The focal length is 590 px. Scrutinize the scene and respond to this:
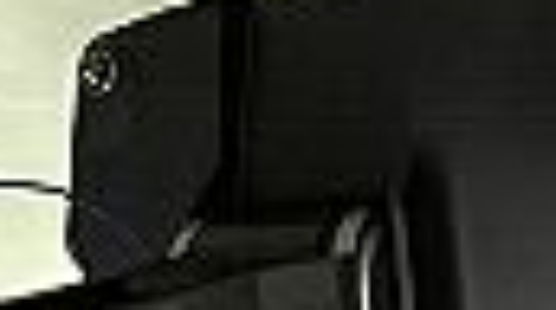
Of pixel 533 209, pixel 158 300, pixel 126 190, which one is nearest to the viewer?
pixel 158 300

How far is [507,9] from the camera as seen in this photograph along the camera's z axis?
451mm

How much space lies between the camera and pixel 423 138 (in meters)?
0.467

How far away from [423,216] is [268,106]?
21.7 centimetres

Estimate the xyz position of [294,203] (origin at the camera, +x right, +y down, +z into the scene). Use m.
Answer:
(0.016, 0.046, 0.568)

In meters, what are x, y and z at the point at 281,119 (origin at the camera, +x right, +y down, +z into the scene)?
(0.004, -0.037, 0.598)

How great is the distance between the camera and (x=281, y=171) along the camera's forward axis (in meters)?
0.586

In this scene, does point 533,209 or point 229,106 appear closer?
point 533,209

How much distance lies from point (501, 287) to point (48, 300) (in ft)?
1.033

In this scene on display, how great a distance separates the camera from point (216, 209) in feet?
1.968

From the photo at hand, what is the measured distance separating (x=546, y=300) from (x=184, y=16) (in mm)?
449

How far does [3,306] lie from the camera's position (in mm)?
324

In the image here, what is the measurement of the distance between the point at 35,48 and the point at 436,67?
3.122ft

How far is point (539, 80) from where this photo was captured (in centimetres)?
43.9

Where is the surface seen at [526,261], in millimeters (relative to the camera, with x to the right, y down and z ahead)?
(184, 79, 436)

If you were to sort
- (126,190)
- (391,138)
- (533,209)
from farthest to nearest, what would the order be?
(126,190) → (391,138) → (533,209)

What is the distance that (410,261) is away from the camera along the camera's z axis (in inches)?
17.89

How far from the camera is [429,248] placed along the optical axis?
0.460 metres

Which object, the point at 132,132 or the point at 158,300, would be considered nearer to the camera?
the point at 158,300

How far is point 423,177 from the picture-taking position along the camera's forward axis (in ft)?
1.525

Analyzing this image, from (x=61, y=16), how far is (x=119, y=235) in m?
0.645

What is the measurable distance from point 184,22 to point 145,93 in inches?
3.62

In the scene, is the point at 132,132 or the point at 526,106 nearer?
the point at 526,106
